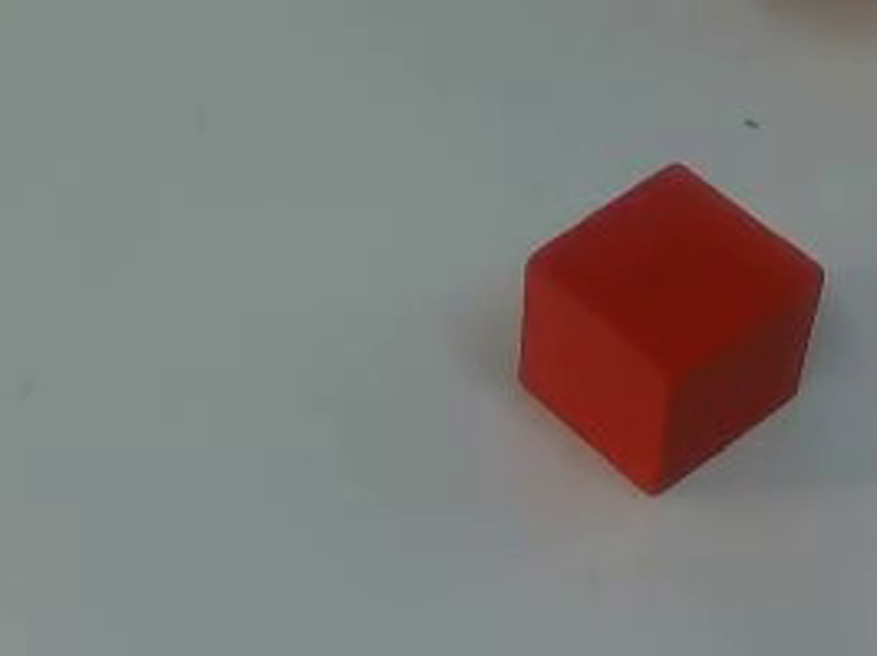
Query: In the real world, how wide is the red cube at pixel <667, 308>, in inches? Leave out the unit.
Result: 3
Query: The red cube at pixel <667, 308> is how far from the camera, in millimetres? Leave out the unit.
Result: 454
